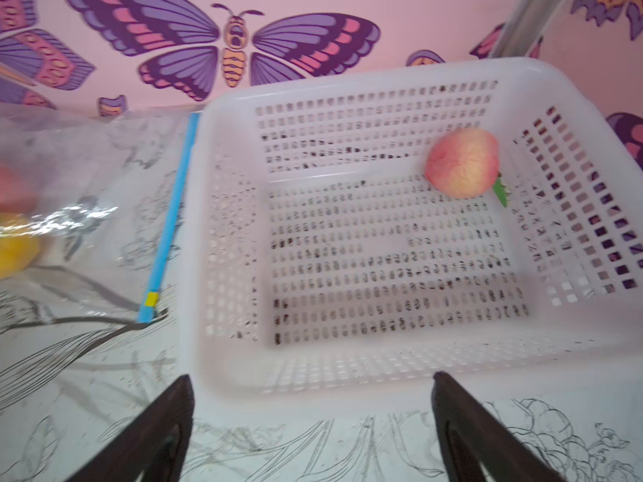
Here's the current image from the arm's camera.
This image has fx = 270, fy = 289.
the peach at pixel (461, 164) fingertip range: 10.3 in.
fingertip approach distance the white basket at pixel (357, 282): 7.1 in.
lateral gap from the gripper to the white basket: 1.8 in right.
